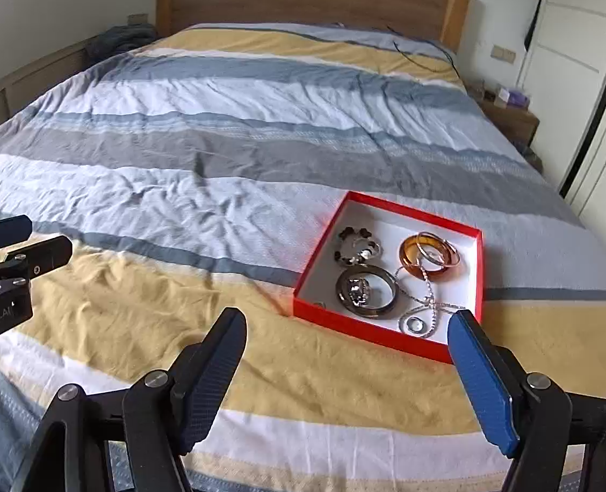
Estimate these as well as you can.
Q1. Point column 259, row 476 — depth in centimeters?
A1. 22.4 cm

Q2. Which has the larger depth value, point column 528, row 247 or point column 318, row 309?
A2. point column 528, row 247

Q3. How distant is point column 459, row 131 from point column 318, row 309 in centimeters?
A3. 72.0 cm

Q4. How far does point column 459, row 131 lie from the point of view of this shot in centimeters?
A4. 79.6 cm

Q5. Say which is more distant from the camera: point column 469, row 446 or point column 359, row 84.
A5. point column 359, row 84

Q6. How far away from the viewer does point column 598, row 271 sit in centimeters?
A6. 40.7 cm

